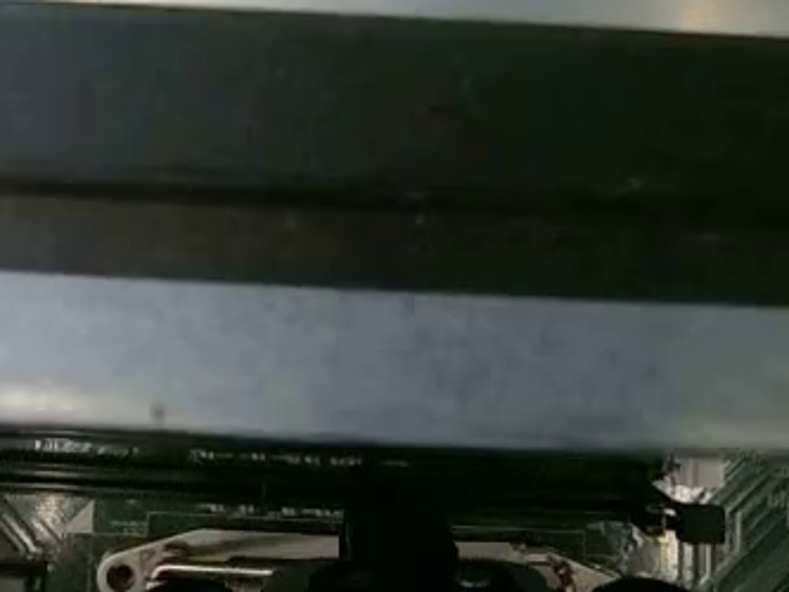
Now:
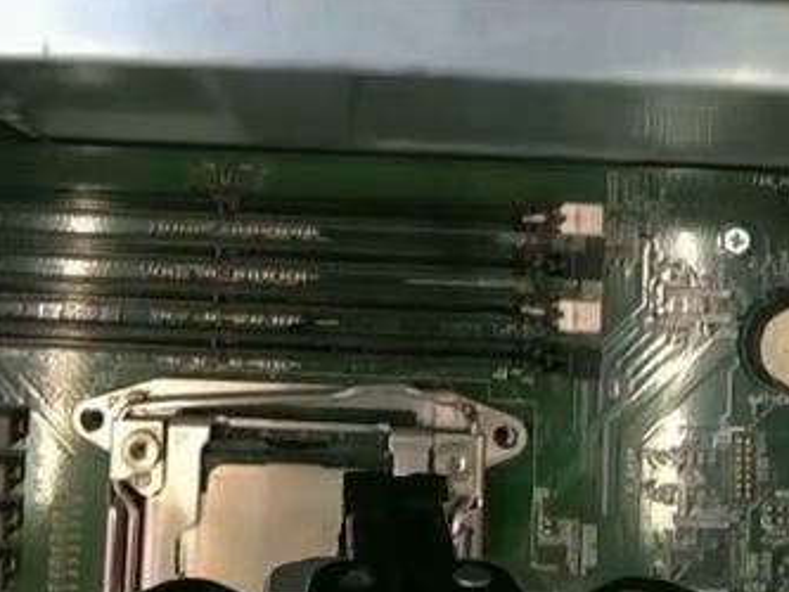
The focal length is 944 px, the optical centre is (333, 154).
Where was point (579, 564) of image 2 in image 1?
out of view
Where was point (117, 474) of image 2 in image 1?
out of view
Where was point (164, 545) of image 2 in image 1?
out of view
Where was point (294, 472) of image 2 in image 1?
out of view
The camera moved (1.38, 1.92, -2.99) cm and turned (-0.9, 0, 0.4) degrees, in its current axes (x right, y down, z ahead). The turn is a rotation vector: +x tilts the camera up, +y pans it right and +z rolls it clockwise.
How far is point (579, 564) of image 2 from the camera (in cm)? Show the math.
Match in image 1: out of view, so can't triangulate
Depth ≈ 21.1 cm
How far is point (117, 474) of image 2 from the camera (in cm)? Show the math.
Match in image 1: out of view, so can't triangulate
Depth ≈ 20.8 cm
